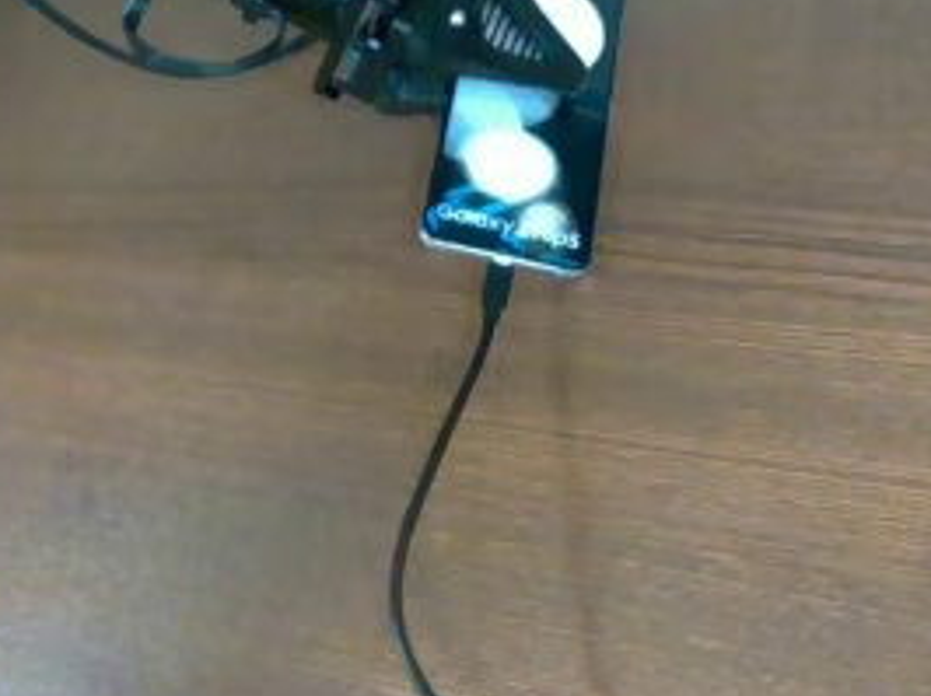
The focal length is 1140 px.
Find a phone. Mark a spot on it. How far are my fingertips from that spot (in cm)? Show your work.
Where the fingertips would meet: pixel (502, 607), depth ≈ 9.5 cm
Phone: pixel (509, 211), depth ≈ 48.2 cm
Forward = object depth - fingertip depth = 48.2 - 9.5 = 38.7 cm
Right of the fingertips ≈ 0.2 cm
Down from the fingertips ≈ -2.6 cm
Distance = sqrt(forward^2 + right^2 + down^2) = sqrt(38.7^2 + 0.2^2 + (-2.6)^2) = 38.8 cm
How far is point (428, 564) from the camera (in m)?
0.42
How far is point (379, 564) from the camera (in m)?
0.43
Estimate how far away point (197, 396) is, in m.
0.50
